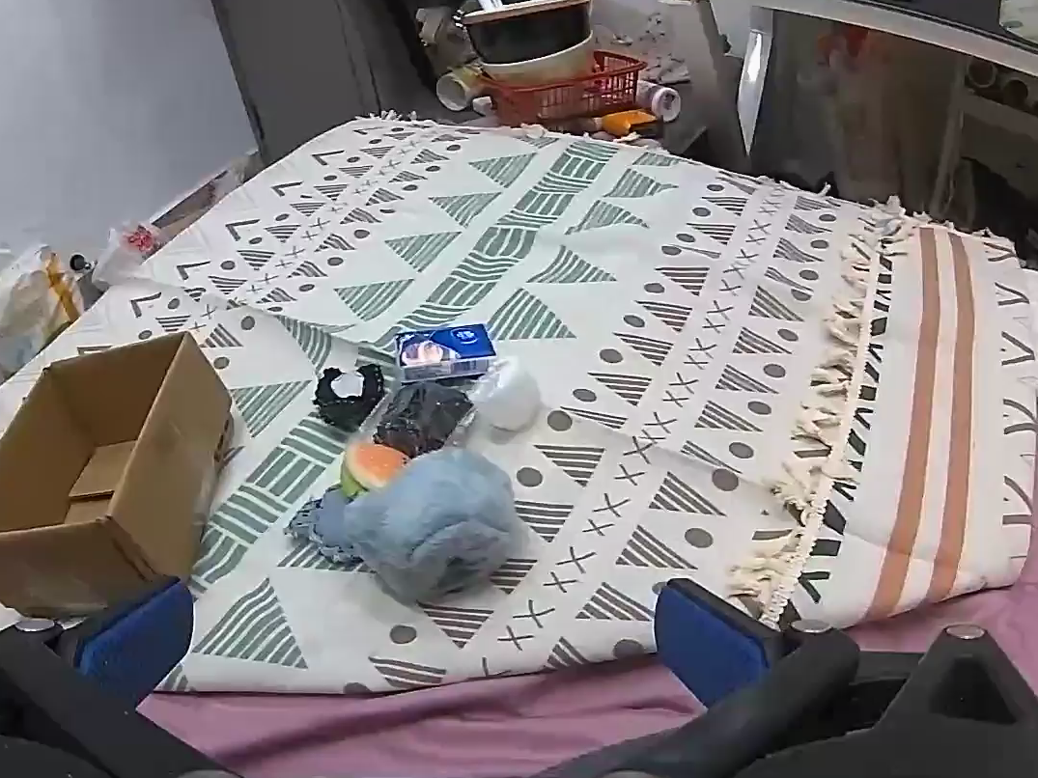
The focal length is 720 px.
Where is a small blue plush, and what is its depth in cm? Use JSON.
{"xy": [440, 527], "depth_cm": 38.3}
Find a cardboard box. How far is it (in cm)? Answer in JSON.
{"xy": [33, 510], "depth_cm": 50.9}
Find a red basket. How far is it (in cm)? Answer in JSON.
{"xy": [606, 91], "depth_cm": 83.5}
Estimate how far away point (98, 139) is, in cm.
155.1
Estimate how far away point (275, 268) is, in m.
0.745
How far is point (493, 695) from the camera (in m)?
0.374
